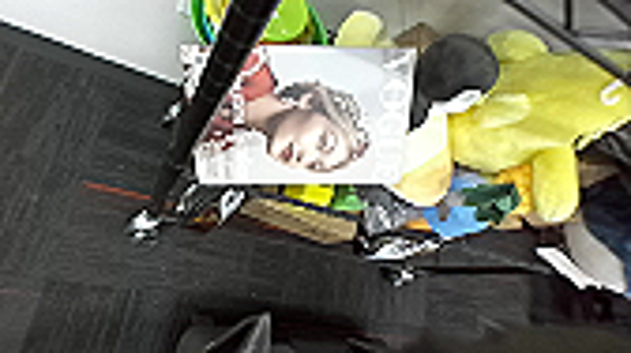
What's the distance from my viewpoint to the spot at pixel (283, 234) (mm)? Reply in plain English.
From the lens, the spot at pixel (283, 234) is about 924 mm away.
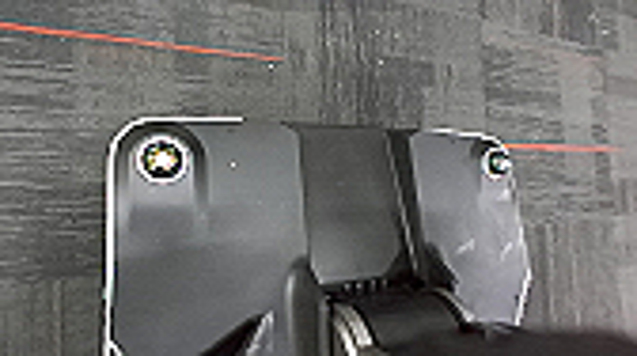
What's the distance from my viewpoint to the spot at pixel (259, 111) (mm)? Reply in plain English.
From the lens, the spot at pixel (259, 111) is about 733 mm away.
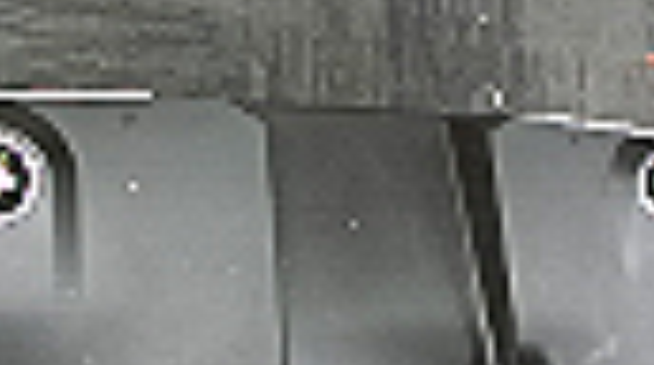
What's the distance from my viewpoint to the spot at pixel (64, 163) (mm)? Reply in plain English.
From the lens, the spot at pixel (64, 163) is about 419 mm away.
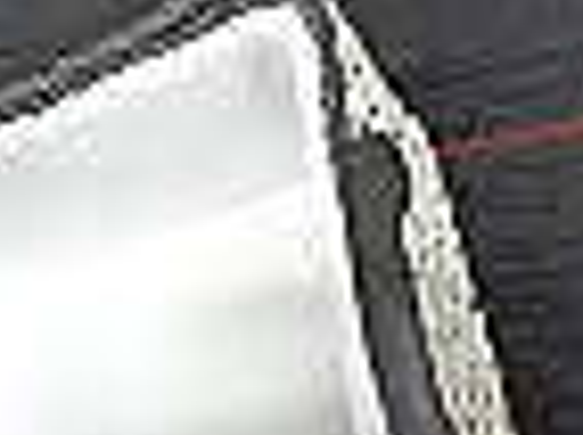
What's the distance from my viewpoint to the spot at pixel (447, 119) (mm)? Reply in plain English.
From the lens, the spot at pixel (447, 119) is about 408 mm away.
